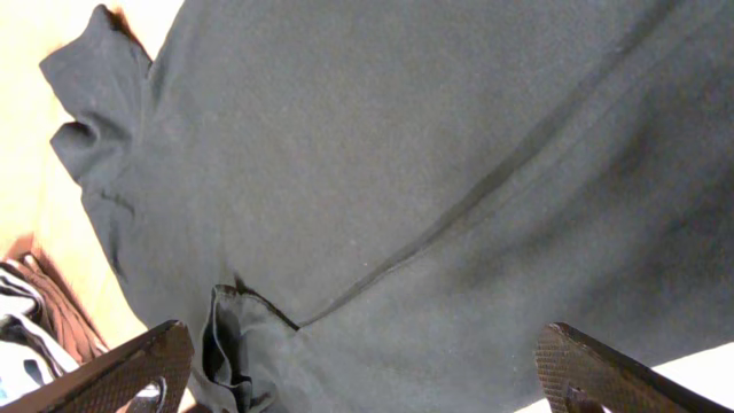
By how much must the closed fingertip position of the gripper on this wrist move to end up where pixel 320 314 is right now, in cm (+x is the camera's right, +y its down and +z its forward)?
(-3.4, 5.2, 19.9)

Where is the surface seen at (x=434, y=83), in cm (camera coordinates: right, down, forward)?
(3.8, -6.7, 20.3)

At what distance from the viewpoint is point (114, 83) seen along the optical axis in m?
0.356

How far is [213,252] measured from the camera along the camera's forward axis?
0.343m

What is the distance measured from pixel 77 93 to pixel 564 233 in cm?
47.8

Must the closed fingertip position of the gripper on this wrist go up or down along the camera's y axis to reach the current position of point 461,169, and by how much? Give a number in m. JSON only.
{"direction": "up", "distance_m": 0.055}

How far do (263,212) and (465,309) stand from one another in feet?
0.551

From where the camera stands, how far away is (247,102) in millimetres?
275

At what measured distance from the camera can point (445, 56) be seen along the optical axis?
0.196 m

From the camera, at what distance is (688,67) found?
0.491 ft

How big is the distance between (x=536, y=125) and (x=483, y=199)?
0.046m

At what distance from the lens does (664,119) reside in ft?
0.517

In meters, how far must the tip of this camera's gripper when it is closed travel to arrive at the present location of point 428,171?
0.139

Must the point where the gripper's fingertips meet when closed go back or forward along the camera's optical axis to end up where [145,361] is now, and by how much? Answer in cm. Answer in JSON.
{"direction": "back", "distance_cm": 1.9}

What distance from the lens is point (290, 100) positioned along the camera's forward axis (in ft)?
0.835

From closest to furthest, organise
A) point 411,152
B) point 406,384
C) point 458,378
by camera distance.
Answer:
point 411,152
point 458,378
point 406,384

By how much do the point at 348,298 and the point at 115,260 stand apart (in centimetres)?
33.8

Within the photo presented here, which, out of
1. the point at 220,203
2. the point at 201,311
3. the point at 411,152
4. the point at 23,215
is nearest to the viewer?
the point at 411,152

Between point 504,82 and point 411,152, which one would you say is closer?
point 504,82

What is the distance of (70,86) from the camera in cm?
39.7

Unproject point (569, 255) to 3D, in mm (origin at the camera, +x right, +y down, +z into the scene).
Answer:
(106, 26, 190)

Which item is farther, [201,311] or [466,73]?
[201,311]

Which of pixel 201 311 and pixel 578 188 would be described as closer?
pixel 578 188

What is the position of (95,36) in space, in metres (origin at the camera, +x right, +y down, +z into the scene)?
(-0.256, -0.161, 0.351)

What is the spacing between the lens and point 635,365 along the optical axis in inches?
2.69

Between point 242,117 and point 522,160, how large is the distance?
0.201 m

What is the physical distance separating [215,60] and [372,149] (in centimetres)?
14.9
